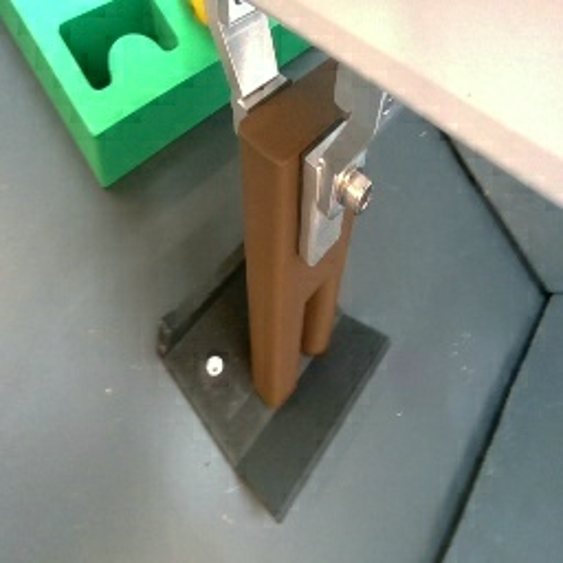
### depth from camera for the point at (454, 212)
The point at (454, 212) lies at roughly 34.8 centimetres from the camera.

### Is the point at (117, 341) or the point at (407, 232) the nearer one?
The point at (117, 341) and the point at (407, 232) differ in depth, and the closer of them is the point at (117, 341).

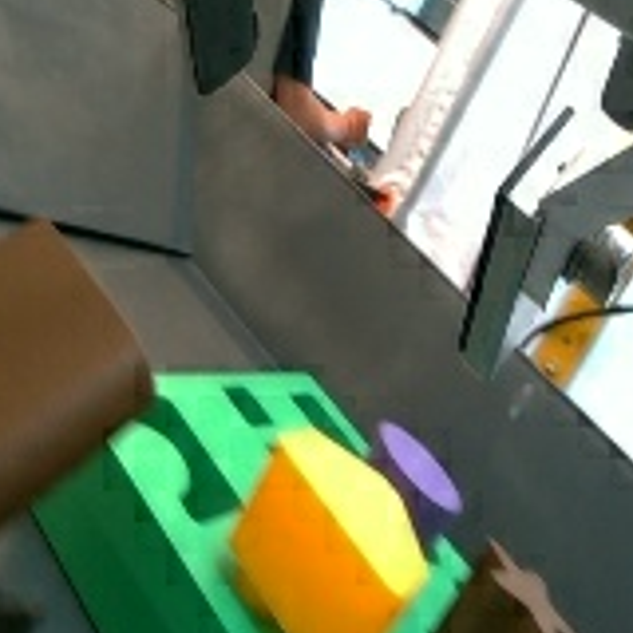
### depth from camera for the point at (33, 627)
The point at (33, 627) lies at roughly 15.1 centimetres from the camera.

### Is the point at (219, 37) or the point at (361, 326) the nearer one?
The point at (219, 37) and the point at (361, 326) differ in depth, and the closer of them is the point at (219, 37).

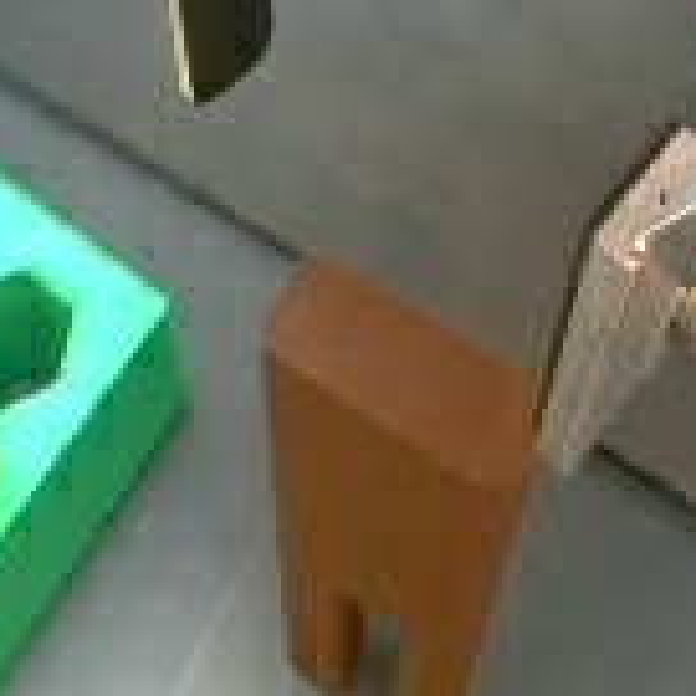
### depth from camera for the point at (289, 652)
The point at (289, 652) lies at roughly 28.6 centimetres from the camera.

